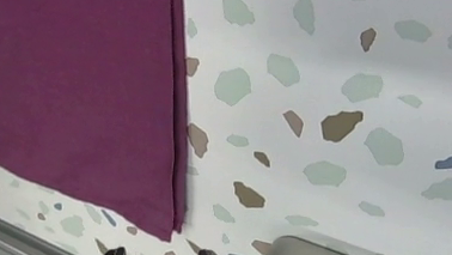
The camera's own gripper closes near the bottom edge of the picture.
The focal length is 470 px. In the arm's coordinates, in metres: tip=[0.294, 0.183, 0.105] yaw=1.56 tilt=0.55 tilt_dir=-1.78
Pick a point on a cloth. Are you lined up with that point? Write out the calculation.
Cloth: pixel (40, 11)
Where the gripper would land: (272, 108)
Gap right in the picture ≈ -0.128 m
Gap up in the picture ≈ 0.019 m
Picture right, in the arm's axes = (cos(yaw), sin(yaw)) = (cos(1.56), sin(1.56)) = (0.011, 1.000)
Picture up, in the arm's axes = (-sin(yaw), cos(yaw)) = (-1.000, 0.011)
Move = gap right × picture right + gap up × picture up = -0.128 × (0.011, 1.000) + 0.019 × (-1.000, 0.011) = (-0.020, -0.128) m
New position = tip + move = (0.294, 0.183) + (-0.020, -0.128) = (0.274, 0.055) m
Distance to move = √((-0.020)² + (-0.128)²) = 0.130 m
Lined up (within 0.02 m)? 0.130 ≥ 0.02, so no
